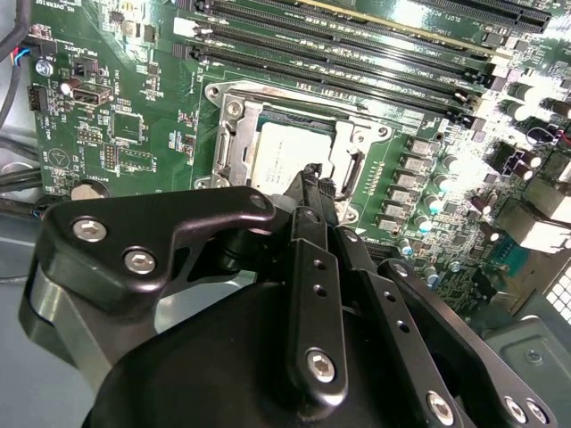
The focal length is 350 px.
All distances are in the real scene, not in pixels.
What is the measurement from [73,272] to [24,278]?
0.575ft

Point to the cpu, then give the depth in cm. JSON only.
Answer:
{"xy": [287, 153], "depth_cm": 19.4}

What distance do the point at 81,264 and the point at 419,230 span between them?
19.6 centimetres

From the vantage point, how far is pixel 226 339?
0.07 metres

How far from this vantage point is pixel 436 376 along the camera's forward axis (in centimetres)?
7.1

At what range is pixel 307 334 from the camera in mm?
69

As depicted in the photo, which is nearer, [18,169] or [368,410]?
[368,410]

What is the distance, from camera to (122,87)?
0.609ft

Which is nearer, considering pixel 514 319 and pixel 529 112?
pixel 529 112

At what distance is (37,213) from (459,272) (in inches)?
11.28

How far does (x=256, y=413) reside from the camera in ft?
0.19

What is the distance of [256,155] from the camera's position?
0.20 metres

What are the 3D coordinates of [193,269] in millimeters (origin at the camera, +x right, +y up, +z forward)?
(-27, -17, 103)

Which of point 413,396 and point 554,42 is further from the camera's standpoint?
point 554,42

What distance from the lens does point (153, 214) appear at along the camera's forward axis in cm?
8.5

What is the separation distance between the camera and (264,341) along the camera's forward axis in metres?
0.07

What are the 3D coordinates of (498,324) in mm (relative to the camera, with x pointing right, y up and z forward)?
(141, -74, 230)

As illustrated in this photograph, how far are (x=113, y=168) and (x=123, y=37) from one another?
0.239 feet
